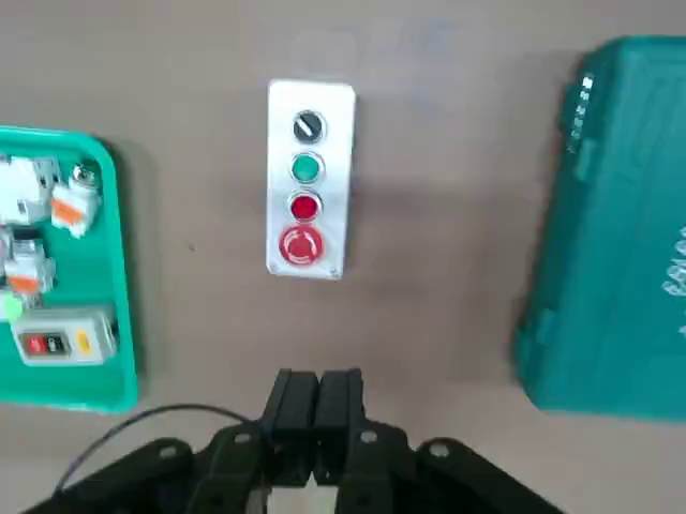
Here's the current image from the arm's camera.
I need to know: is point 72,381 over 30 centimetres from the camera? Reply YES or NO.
YES

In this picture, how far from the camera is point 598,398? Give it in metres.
Around 0.407 metres

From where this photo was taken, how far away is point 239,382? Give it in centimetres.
Around 51.9 centimetres

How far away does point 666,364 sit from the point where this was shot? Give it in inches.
Around 15.4 inches

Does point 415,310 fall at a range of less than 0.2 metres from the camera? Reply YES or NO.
NO

